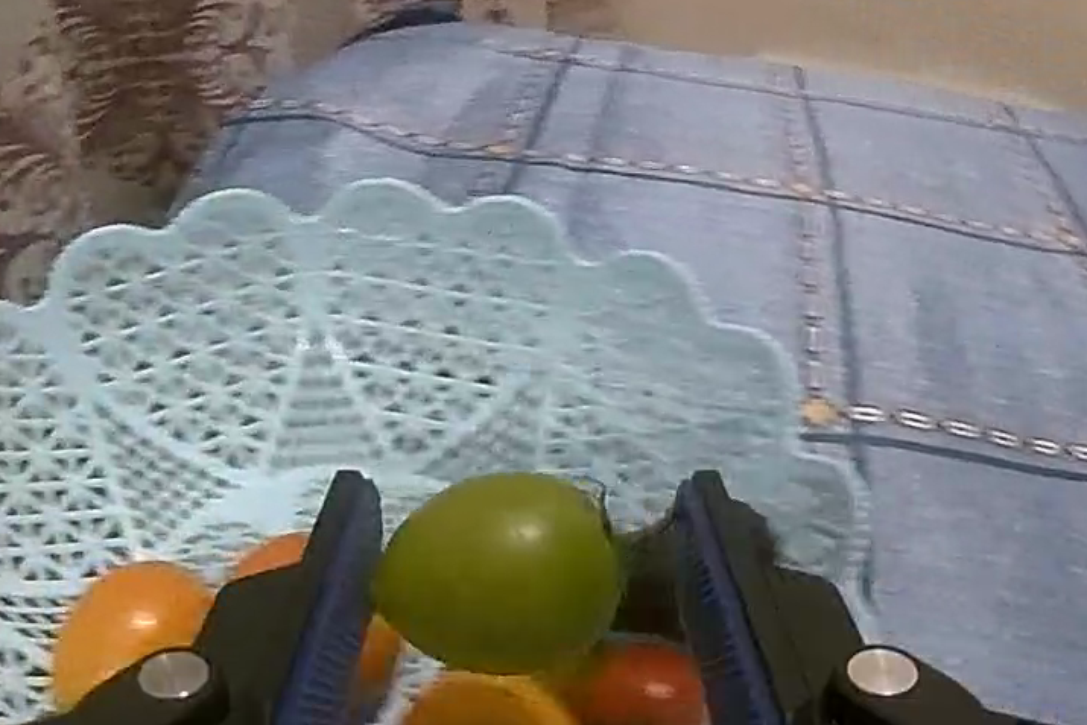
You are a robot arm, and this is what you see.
If the pale blue lattice basket at <228, 335> were dragged vertically to the bottom of the photo, would the bottom-right quarter contain it?
No
If the gripper traveled in a straight line from the camera to each object, which trip would be longer, the green fruit at <502, 570> or the red tomato at <646, 707>?
The red tomato
